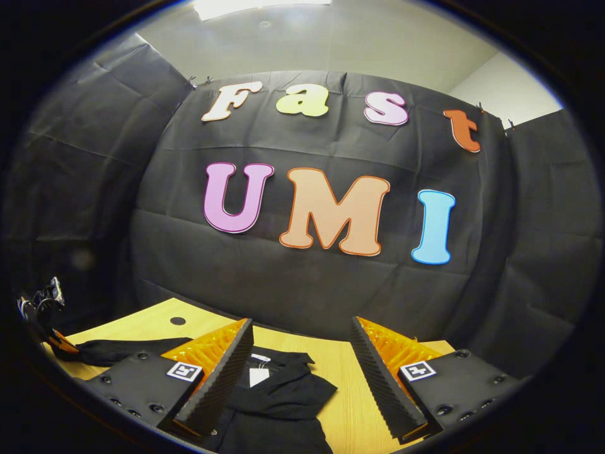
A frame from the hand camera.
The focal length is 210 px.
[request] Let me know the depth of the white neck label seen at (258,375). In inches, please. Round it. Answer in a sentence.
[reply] The distance from the camera to the white neck label seen at (258,375) is 14 inches.
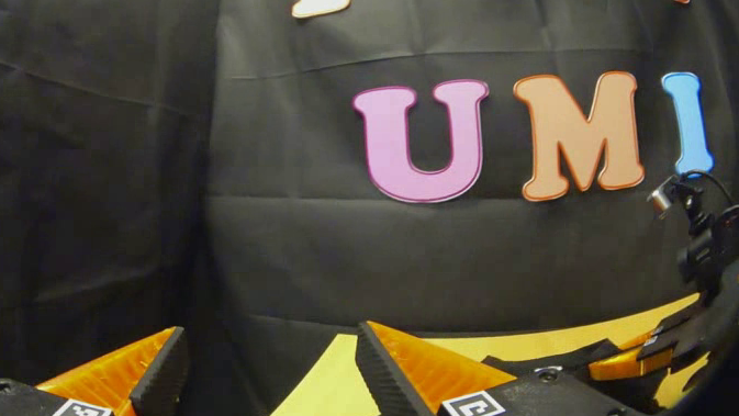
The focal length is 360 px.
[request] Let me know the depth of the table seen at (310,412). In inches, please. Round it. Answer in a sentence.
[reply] The distance from the camera to the table seen at (310,412) is 18 inches.
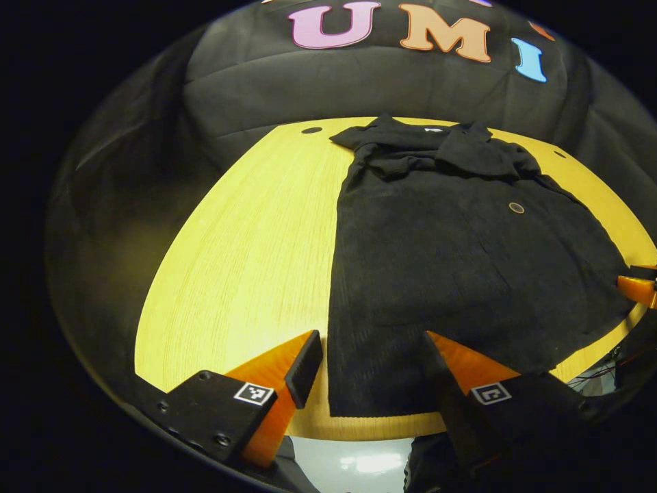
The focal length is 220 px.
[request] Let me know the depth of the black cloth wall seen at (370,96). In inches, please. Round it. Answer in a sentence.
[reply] The distance from the camera to the black cloth wall seen at (370,96) is 21 inches.
